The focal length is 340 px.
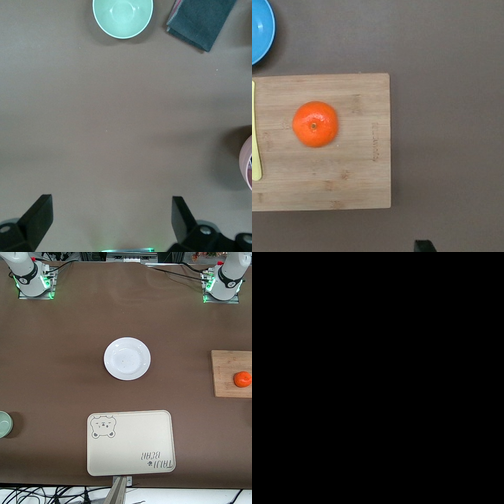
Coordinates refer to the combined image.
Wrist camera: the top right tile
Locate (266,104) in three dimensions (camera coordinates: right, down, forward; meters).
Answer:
(-0.190, -0.037, 0.553)

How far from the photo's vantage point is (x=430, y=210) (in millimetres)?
625

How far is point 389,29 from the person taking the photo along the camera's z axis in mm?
570

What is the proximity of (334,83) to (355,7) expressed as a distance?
132 millimetres

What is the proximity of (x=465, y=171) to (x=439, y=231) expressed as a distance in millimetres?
121

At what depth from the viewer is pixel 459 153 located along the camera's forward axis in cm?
61.5

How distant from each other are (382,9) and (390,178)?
11.42 inches

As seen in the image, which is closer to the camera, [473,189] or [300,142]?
[300,142]

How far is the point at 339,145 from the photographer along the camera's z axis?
1.894 feet

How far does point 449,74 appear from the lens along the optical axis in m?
0.593

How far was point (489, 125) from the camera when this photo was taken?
2.014 feet

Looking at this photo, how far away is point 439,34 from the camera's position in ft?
1.906

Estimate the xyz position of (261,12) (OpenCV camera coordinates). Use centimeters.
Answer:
(-18.7, -18.3, 51.9)

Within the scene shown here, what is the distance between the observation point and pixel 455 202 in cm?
62.8

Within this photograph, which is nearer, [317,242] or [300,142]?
[300,142]

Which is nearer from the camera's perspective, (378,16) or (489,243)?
(378,16)

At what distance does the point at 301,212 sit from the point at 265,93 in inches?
8.80
